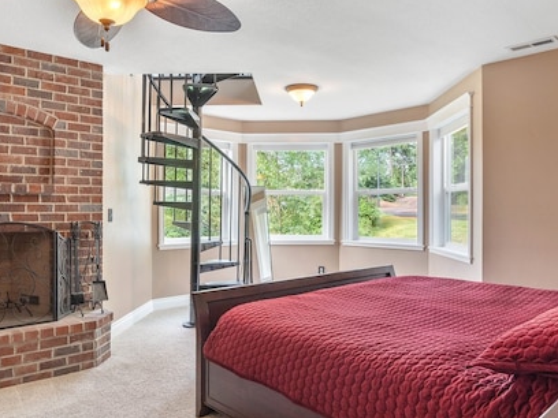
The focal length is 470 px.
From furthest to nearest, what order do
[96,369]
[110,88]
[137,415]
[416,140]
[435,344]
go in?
[416,140] > [110,88] > [96,369] > [137,415] > [435,344]

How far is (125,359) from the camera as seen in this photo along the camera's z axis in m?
3.46

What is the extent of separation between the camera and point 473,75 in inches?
155

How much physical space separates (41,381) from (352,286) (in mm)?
2107

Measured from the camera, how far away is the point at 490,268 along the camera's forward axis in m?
3.73

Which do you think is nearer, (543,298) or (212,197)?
(543,298)

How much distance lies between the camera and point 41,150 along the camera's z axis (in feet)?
11.3

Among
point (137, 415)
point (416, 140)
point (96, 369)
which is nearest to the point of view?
point (137, 415)

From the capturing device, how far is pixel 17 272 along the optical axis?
3360 mm

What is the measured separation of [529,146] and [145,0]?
288 cm

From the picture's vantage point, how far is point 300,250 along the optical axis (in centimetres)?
612

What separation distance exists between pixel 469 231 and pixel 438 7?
2.06m

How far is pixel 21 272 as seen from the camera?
3.37 meters

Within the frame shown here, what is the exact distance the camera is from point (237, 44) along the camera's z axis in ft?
10.6

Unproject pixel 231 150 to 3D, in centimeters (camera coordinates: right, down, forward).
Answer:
(-60, -74, 599)

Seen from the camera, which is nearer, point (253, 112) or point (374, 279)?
point (374, 279)

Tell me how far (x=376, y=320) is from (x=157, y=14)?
5.87 feet

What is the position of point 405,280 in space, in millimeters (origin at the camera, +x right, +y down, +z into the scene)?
(869, 494, 3226)

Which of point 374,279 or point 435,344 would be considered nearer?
point 435,344

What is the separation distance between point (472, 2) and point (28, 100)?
299cm

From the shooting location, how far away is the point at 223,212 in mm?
5664

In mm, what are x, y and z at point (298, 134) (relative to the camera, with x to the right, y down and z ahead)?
(256, -965, 6083)

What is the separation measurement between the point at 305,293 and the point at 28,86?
8.07ft
